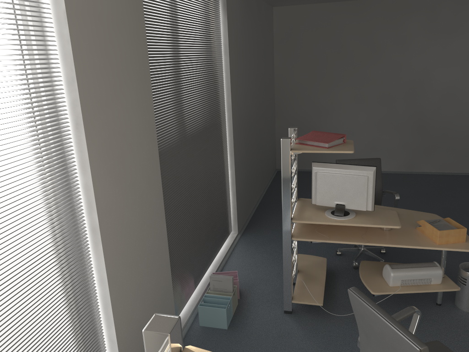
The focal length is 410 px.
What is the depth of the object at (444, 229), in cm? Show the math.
Edges: (420, 231), (465, 227)
Actual size: about 36.7 cm
Size in pixels = sqrt((465 - 420)^2 + (231 - 227)^2) = 45 px
Distance = focal length * actual size / size in pixels = 410 * 36.7 / 45 = 334.4 cm
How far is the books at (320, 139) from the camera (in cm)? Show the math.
Edges: (299, 137), (345, 142)
Actual size: about 38.4 cm
Size in pixels = sqrt((345 - 299)^2 + (142 - 137)^2) = 46 px
Distance = focal length * actual size / size in pixels = 410 * 38.4 / 46 = 342.3 cm
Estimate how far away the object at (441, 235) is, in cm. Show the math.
Edges: (417, 229), (466, 231)
Actual size: about 39.9 cm
Size in pixels = sqrt((466 - 417)^2 + (231 - 229)^2) = 49 px
Distance = focal length * actual size / size in pixels = 410 * 39.9 / 49 = 333.9 cm
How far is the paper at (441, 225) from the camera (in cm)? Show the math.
Edges: (425, 220), (457, 228)
Actual size: about 26.3 cm
Size in pixels = sqrt((457 - 425)^2 + (228 - 220)^2) = 33 px
Distance = focal length * actual size / size in pixels = 410 * 26.3 / 33 = 326.8 cm
